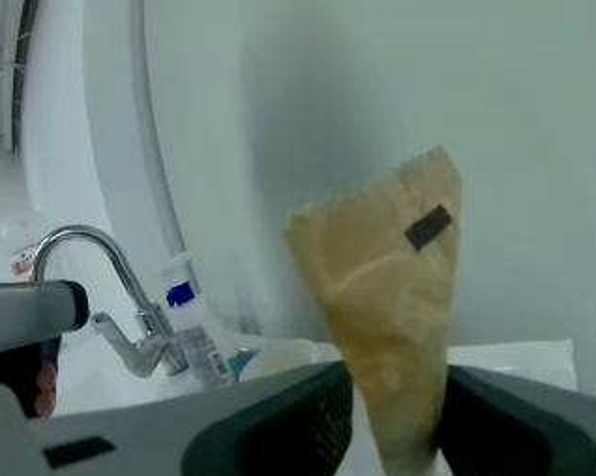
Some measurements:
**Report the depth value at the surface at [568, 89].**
7.2 inches

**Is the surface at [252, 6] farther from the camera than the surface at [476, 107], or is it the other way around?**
the surface at [252, 6]

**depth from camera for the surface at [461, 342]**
13.6 inches

